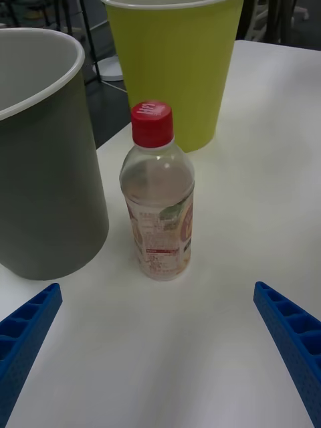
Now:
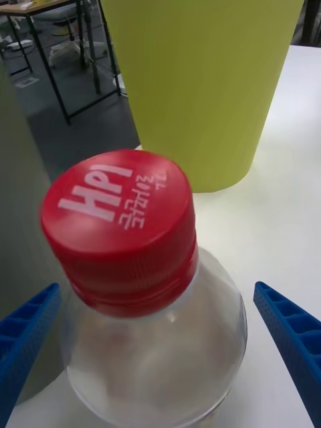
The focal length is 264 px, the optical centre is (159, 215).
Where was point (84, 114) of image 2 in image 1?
hidden
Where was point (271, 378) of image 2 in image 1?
[219, 250]
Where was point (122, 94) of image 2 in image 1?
[103, 82]
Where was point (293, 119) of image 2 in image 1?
[247, 102]
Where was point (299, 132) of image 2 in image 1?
[250, 111]
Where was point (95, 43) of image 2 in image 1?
[73, 28]
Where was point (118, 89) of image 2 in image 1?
[98, 76]
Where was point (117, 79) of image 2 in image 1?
[97, 66]
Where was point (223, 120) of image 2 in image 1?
[191, 98]
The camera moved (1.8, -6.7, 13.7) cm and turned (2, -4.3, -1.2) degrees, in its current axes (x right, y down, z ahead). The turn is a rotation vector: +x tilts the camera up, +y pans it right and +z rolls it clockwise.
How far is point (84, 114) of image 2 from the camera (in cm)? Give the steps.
In image 1: hidden, so can't triangulate
Estimated depth ≈ 213.2 cm
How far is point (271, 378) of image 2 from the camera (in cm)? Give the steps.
In image 1: (219, 250)
Lens distortion: small
Corrected for the turn = (219, 250) rotated by (-2, 4.3, 1.2) degrees = (240, 262)
Parallax in y = 262 − 378 = -116 px
Pixels from centre = 262 − 215 = 47 px
Depth = (focal length × move down − pixels from centre × move ahead) ÷ parallax = (264 × (-6.7) − 47 × 13.7) ÷ (-116) = (-1768.8 − 643.9) ÷ (-116) = -2412.7 ÷ (-116) = 20.8 cm
